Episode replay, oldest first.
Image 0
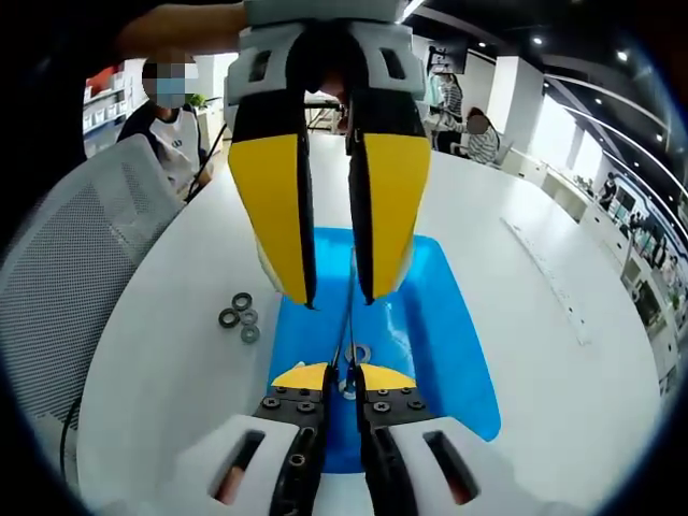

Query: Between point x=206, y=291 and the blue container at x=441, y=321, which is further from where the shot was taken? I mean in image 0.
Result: Point x=206, y=291
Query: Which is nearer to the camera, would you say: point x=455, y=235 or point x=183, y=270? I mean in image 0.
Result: Point x=183, y=270
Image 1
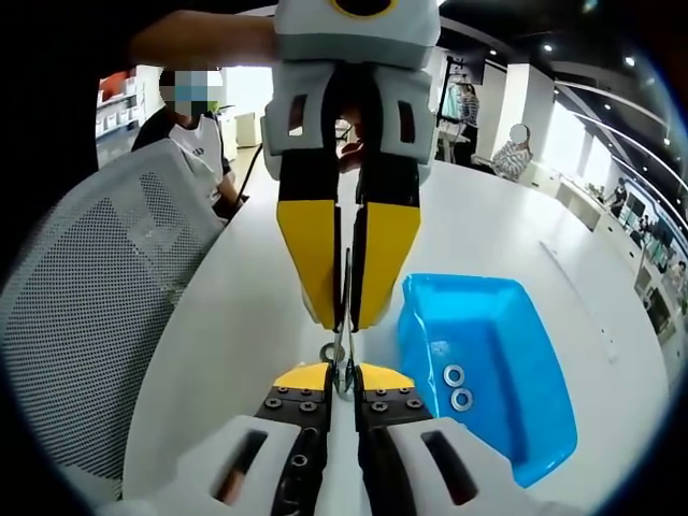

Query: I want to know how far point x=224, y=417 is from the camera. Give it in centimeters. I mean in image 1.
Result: Approx. 11.5 centimetres
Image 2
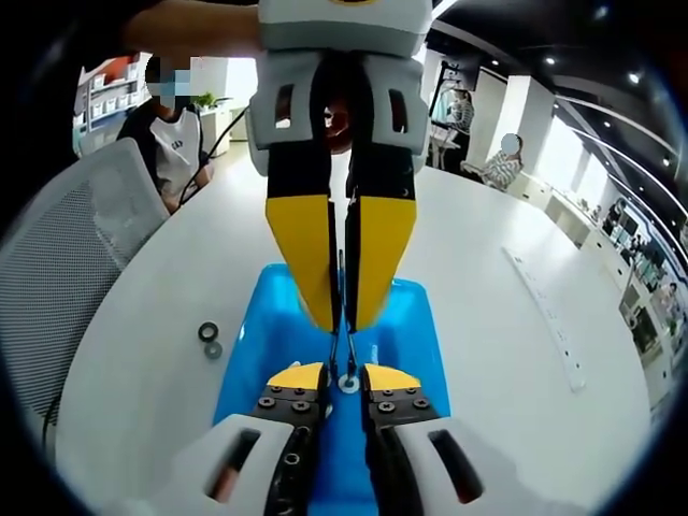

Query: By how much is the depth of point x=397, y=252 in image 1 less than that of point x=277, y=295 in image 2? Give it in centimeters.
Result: 9.0 centimetres
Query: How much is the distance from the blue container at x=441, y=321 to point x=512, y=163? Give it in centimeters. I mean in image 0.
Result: Approx. 400.2 centimetres
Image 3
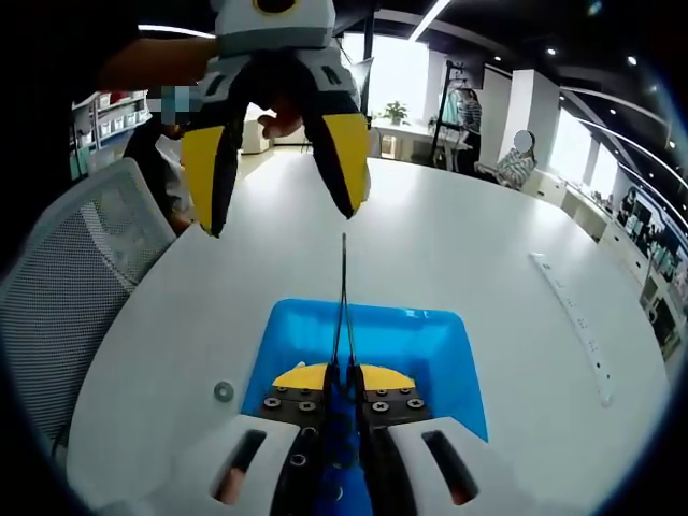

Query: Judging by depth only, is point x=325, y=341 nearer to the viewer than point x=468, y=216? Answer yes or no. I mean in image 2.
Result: Yes
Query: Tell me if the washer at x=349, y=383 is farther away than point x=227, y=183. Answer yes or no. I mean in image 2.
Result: No
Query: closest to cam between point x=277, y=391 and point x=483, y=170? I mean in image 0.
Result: Point x=277, y=391
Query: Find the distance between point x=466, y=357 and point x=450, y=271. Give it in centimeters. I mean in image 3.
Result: Approx. 15.9 centimetres
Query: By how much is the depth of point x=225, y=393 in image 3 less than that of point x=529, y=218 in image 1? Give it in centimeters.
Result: 29.7 centimetres
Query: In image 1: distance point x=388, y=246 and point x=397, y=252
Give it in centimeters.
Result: Approx. 0.4 centimetres
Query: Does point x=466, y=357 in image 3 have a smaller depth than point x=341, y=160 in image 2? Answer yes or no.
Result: Yes
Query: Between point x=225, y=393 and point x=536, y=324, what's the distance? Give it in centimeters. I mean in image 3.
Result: Approx. 32.0 centimetres
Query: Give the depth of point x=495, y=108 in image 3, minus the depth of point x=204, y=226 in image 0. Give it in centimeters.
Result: 242.3 centimetres
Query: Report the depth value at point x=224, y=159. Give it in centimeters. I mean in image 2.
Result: Approx. 259.0 centimetres
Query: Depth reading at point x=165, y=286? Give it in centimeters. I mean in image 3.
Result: Approx. 19.7 centimetres
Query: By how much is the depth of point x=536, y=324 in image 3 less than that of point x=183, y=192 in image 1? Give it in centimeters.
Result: 3.4 centimetres
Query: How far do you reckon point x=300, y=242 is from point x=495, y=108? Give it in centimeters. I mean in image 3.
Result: Approx. 453.7 centimetres
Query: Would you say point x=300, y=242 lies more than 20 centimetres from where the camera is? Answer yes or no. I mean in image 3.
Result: Yes
